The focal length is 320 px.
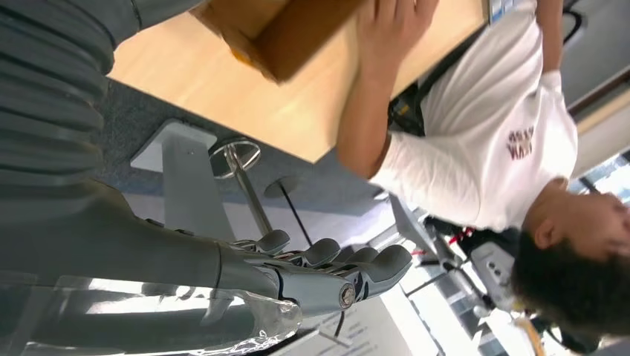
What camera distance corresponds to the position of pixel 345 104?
1.991ft

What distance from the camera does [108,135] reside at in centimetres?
139.0

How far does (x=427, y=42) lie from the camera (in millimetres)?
582

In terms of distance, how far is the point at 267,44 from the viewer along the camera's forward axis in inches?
11.59

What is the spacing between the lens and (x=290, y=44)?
278 mm

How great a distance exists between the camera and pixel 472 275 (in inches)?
81.06
